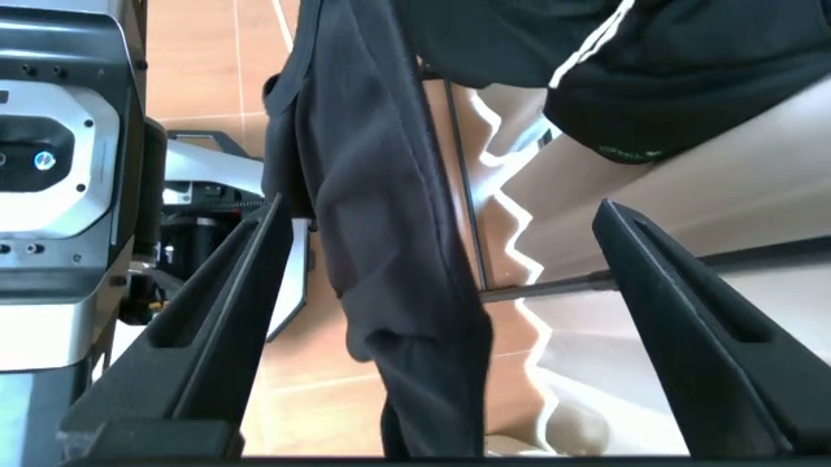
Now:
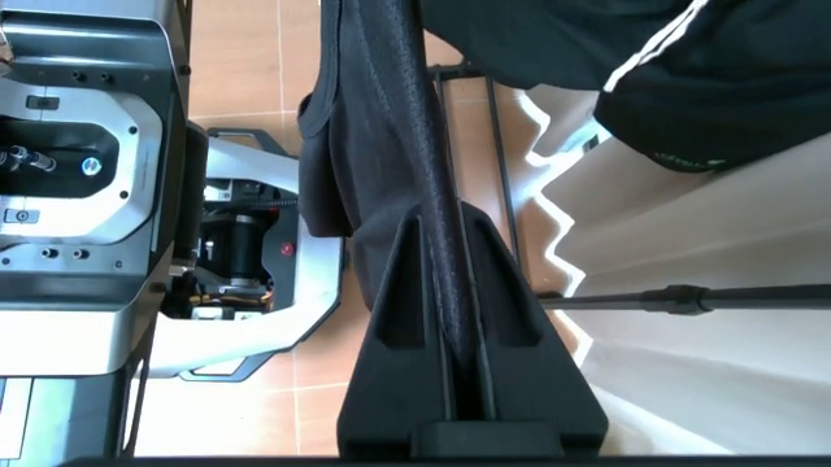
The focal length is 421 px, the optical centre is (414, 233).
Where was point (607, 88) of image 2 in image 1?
[552, 85]
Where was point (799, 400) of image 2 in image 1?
hidden
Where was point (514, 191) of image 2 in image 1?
[474, 190]
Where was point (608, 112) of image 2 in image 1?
[556, 108]
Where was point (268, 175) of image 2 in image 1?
[228, 177]
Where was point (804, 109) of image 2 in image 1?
[720, 102]
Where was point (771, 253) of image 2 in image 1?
[704, 235]
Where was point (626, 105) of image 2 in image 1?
[571, 101]
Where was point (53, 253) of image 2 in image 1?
[5, 249]
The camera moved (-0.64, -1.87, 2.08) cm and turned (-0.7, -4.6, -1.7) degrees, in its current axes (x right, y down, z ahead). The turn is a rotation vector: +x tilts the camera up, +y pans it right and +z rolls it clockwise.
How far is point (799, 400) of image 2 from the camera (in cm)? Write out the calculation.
In image 1: hidden, so can't triangulate
Estimated depth ~ 54.6 cm
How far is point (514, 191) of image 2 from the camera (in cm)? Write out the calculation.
In image 1: (474, 190)
Lens distortion: small
With the camera's turn undone = (474, 190) rotated by (0.7, 4.6, 1.7) degrees = (510, 186)
Shift in y = 186 - 191 = -5 px, too small to triangulate
Estimated depth ~ 129.6 cm
